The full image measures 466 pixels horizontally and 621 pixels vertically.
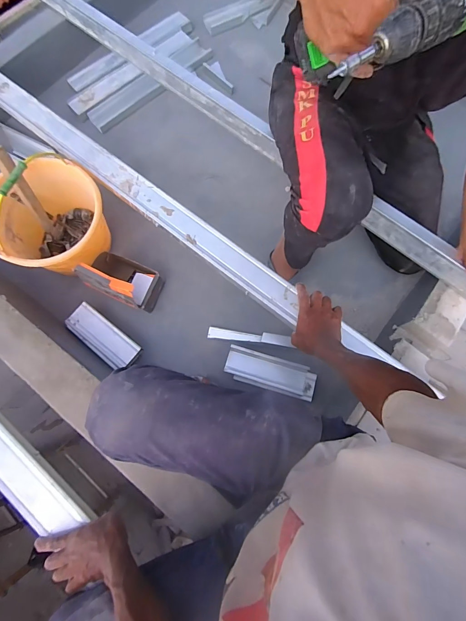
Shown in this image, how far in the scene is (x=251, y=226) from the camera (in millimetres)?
1071

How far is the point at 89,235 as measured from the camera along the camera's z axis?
79.7 centimetres

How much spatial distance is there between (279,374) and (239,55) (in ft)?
3.644

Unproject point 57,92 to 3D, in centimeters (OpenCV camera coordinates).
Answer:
(-58.9, -73.5, 107.9)

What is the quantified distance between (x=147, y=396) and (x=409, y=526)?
304mm

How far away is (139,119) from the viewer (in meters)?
1.076

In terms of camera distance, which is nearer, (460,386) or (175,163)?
(460,386)

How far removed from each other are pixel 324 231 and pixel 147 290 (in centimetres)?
51.8

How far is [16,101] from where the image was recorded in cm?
89.7

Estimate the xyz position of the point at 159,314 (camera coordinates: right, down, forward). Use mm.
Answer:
(-217, 13, 950)

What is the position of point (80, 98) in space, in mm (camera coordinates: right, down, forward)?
(-515, -715, 1080)

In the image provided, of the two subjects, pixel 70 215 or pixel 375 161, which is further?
pixel 70 215

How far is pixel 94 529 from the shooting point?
1.891ft

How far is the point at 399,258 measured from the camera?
2.805ft

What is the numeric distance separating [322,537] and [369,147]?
2.451 feet

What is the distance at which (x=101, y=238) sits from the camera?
0.874 metres

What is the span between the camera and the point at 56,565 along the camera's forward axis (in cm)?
56.4

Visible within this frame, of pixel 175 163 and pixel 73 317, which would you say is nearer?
pixel 73 317

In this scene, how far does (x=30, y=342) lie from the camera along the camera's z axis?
696 mm

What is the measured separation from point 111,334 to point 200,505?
1.552ft

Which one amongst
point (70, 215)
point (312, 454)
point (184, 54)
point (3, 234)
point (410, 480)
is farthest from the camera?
point (184, 54)

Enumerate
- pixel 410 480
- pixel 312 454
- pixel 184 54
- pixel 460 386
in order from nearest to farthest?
1. pixel 410 480
2. pixel 460 386
3. pixel 312 454
4. pixel 184 54

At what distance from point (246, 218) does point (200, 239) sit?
347 millimetres
